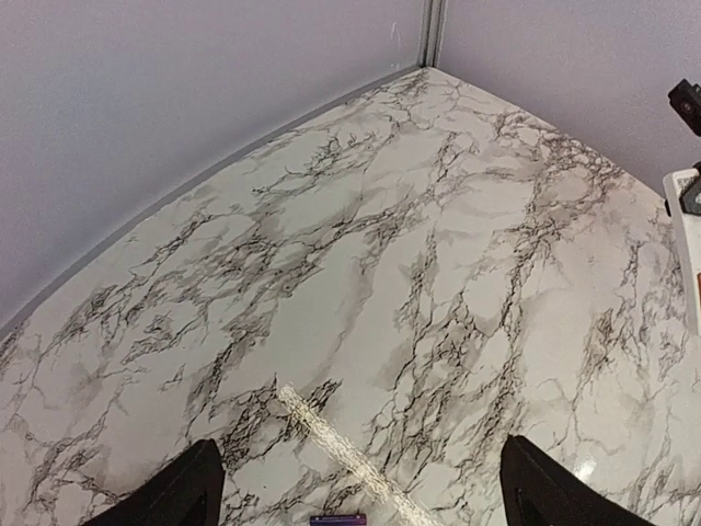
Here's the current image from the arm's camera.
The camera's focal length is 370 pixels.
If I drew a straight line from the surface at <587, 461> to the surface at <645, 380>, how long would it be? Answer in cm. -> About 11.9 centimetres
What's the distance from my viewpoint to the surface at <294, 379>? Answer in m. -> About 0.311 metres
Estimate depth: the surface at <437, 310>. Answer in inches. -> About 13.8 inches
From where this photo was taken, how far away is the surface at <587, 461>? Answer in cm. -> About 25.7 centimetres
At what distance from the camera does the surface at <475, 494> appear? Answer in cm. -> About 25.1 centimetres
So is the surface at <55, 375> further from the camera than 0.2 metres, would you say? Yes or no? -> Yes
